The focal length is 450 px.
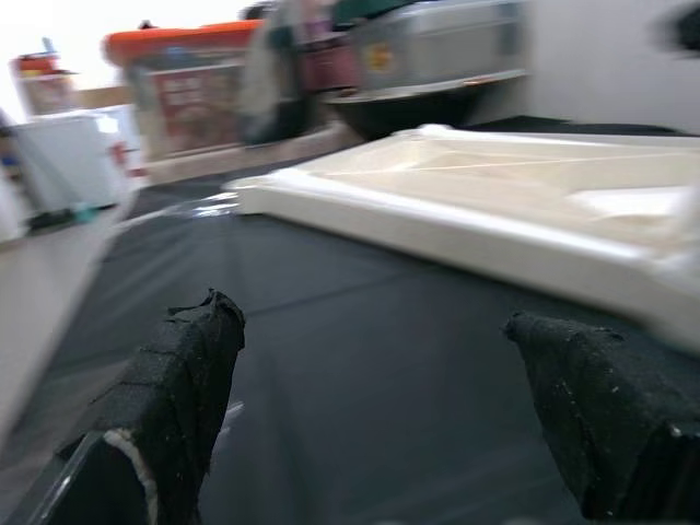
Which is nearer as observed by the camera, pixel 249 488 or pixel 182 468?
pixel 182 468

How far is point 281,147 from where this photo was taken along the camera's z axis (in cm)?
113.0

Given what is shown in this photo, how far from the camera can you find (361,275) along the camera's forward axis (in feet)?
1.199

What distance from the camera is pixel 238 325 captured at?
103 mm

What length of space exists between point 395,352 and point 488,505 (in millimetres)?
108

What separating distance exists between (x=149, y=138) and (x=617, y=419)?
3.847ft

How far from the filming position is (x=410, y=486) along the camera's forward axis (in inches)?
7.21

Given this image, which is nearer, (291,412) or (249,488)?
(249,488)

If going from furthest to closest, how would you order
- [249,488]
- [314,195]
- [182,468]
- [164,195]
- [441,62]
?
[441,62] > [164,195] > [314,195] > [249,488] > [182,468]

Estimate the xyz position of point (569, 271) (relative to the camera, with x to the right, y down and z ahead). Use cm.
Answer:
(14.1, 0.7, 28.8)

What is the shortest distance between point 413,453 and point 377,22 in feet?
2.881

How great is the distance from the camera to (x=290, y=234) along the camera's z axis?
470mm

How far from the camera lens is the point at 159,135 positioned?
41.68 inches

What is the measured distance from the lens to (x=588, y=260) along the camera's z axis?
282mm

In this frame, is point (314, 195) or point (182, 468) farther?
point (314, 195)

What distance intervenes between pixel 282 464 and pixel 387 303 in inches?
5.75

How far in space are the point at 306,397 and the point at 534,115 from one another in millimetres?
887

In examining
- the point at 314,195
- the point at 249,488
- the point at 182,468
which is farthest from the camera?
the point at 314,195

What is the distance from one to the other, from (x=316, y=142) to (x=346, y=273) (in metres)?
0.855

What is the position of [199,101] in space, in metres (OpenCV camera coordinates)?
(-0.359, -0.380, 1.053)

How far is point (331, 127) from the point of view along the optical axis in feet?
3.913

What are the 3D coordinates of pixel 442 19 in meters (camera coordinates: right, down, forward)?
(0.165, -0.441, 0.808)

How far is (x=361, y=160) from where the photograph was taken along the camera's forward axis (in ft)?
2.000
